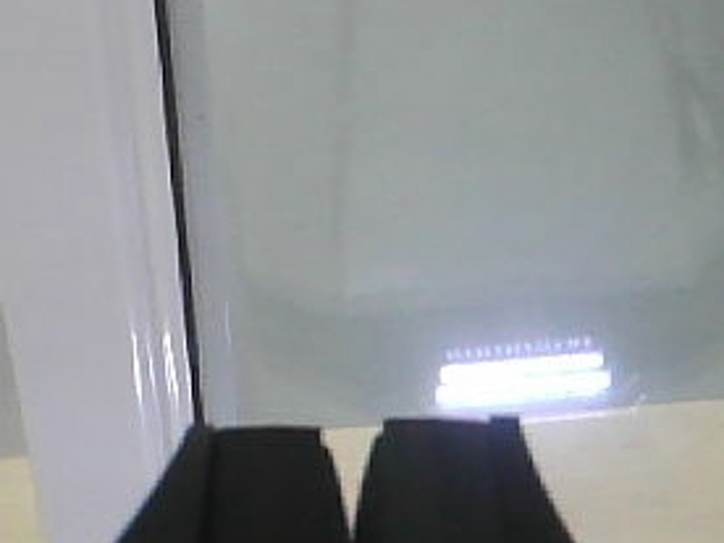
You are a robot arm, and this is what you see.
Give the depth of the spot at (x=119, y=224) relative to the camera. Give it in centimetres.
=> 54.8 cm
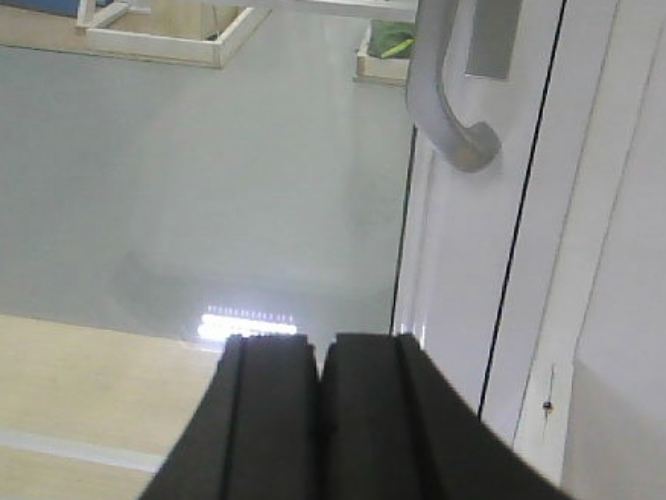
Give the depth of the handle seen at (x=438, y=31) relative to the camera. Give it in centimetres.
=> 43.6 cm
